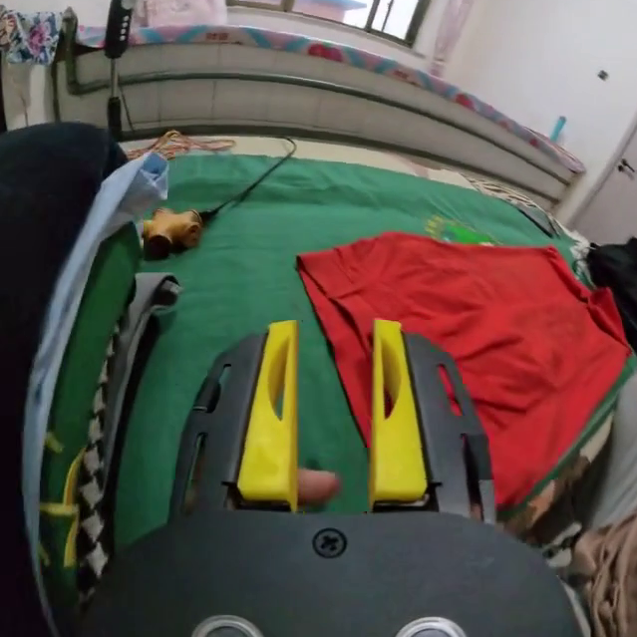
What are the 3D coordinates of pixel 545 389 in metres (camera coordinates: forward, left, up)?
(0.334, -0.346, -0.106)

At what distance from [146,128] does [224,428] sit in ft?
4.480

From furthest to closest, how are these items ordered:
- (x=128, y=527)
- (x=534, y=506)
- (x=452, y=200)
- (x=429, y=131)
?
(x=429, y=131) > (x=452, y=200) > (x=534, y=506) > (x=128, y=527)

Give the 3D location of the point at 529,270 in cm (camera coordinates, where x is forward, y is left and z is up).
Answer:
(55.4, -50.5, 12.1)

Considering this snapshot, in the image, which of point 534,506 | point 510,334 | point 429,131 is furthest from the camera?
point 429,131

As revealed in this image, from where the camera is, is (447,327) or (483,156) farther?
(483,156)

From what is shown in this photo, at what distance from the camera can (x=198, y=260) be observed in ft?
1.228

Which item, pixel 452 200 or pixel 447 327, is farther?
pixel 452 200

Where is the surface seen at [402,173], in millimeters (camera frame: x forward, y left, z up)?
(723, -233, 415)

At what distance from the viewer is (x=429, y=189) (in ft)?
2.269

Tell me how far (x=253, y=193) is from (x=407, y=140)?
118.6cm

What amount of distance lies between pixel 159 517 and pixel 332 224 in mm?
482

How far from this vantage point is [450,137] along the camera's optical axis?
50.32 inches

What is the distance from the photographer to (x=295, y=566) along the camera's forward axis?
1.60 inches

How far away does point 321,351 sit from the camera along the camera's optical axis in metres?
0.316

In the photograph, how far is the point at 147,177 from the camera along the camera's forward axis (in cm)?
14.8

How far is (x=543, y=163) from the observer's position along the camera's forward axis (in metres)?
1.539

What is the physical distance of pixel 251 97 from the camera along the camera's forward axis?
0.945 m

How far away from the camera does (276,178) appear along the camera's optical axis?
1.756 ft

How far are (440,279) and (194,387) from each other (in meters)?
0.388

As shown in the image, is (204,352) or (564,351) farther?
(564,351)

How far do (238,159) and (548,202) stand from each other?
275.3 cm

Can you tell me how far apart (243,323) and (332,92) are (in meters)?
1.205
